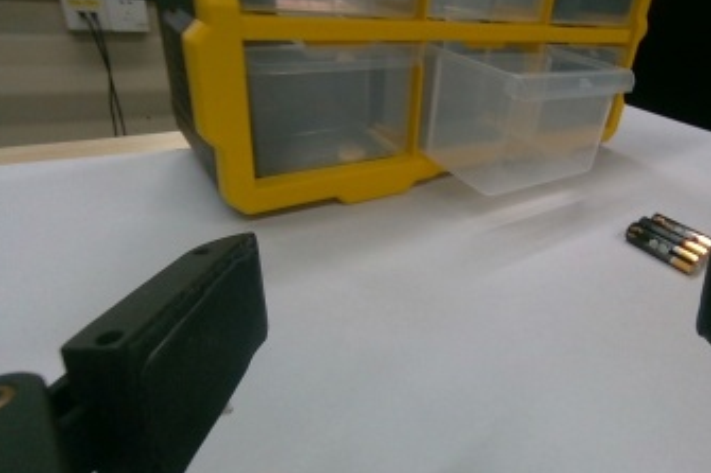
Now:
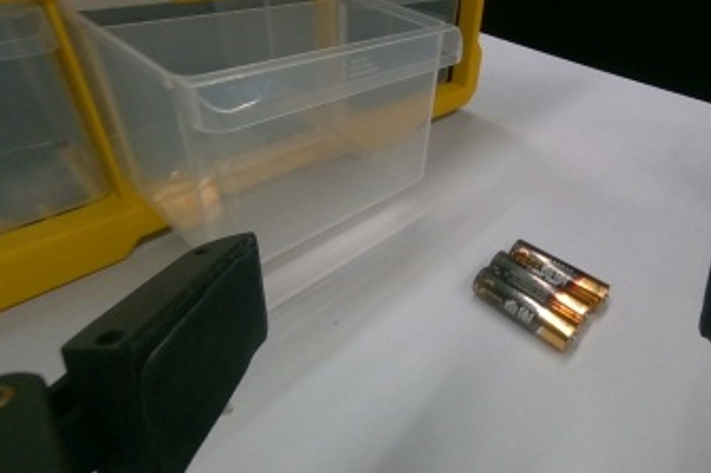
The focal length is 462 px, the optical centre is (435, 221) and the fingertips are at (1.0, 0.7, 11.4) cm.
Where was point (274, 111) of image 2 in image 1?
[549, 95]
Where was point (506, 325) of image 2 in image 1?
[647, 256]
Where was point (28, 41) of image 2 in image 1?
[399, 60]
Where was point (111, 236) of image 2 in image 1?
[396, 176]
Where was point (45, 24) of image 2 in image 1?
[413, 53]
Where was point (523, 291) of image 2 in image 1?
[662, 237]
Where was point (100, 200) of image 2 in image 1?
[396, 155]
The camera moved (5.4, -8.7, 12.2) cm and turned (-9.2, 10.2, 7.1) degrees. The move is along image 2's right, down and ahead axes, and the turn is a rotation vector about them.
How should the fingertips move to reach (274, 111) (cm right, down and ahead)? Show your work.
Same point in image 1: (549, 95)
Lens distortion: small
With the camera's turn undone = (549, 95) rotated by (9.2, -10.2, -7.1) degrees = (447, 7)
Disparity in x = 447 − 274 = 173 px
Pixels from centre = 447 − 435 = 12 px
Depth = (focal length × move right − pixels from centre × move ahead) ÷ disparity = (462 × 5.4 − 12 × 12.2) ÷ 173 = (2494.8 − 146.4) ÷ 173 = 2348.4 ÷ 173 = 13.6 cm
Right of the camera = (x − centre x) × depth ÷ focal length = (274 − 435) × 13.6 ÷ 462 = -4.7 cm
Down from the camera = (y − centre y) × depth ÷ focal length = (111 − 221) × 13.6 ÷ 462 = -3.2 cm
Offset = (right, down, depth) − fingertips = (-4.7, -3.2, 13.6) − (1.0, 0.7, 11.4) = (-5.7, -3.9, 2.2) cm
If I closed now, would that point be between the fingertips? no
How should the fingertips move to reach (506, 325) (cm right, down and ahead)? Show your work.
Same point in image 1: (647, 256)
Lens distortion: small
With the camera's turn undone = (647, 256) rotated by (9.2, -10.2, -7.1) degrees = (553, 162)
Disparity in y = 162 − 325 = -163 px
Pixels from centre = 162 − 221 = -59 px
Depth = (focal length × move down − pixels from centre × move ahead) ÷ disparity = (462 × (-8.7) − (-59) × 12.2) ÷ (-163) = (-4019.4 − (-719.8)) ÷ (-163) = -3299.6 ÷ (-163) = 20.2 cm
Right of the camera = (x − centre x) × depth ÷ focal length = (506 − 435) × 20.2 ÷ 462 = 3.1 cm
Down from the camera = (y − centre y) × depth ÷ focal length = (325 − 221) × 20.2 ÷ 462 = 4.5 cm
Offset = (right, down, depth) − fingertips = (3.1, 4.5, 20.2) − (1.0, 0.7, 11.4) = (2.1, 3.8, 8.8) cm
If I closed now, would that point be between the fingertips? no
